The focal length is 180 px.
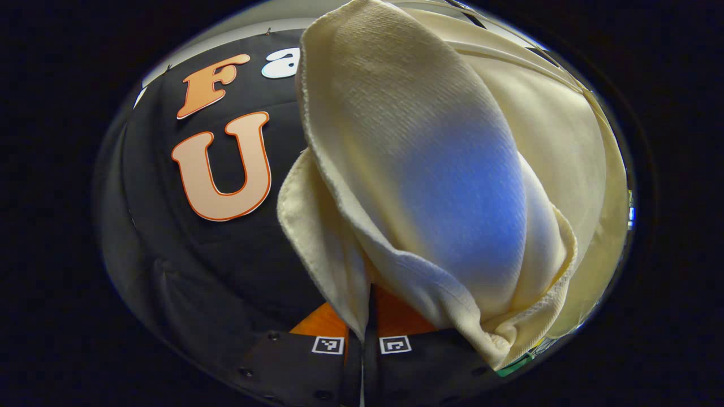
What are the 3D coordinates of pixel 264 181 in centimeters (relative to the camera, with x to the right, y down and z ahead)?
(-24.4, -7.1, 40.8)

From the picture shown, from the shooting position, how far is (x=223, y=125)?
337mm

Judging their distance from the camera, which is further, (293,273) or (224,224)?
(293,273)

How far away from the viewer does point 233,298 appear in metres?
0.37

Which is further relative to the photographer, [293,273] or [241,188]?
[293,273]

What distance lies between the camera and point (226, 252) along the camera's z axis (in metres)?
0.37

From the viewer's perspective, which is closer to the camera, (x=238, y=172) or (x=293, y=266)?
(x=238, y=172)

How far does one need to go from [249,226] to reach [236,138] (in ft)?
0.87

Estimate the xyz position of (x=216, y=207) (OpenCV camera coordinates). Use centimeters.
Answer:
(-38.2, 0.4, 36.5)

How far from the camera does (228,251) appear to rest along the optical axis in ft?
1.22

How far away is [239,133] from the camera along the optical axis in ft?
1.18

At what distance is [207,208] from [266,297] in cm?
32.8

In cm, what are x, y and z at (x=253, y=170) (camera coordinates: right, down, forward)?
(-27.4, -10.0, 39.3)

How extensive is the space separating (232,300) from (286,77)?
795mm

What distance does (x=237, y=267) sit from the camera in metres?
0.38

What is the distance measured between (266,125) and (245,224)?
0.30m

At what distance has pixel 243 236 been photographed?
0.39m

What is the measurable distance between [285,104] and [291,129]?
98 mm

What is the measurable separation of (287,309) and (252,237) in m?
0.28

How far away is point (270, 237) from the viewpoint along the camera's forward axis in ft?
1.38

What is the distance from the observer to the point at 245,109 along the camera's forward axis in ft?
1.17
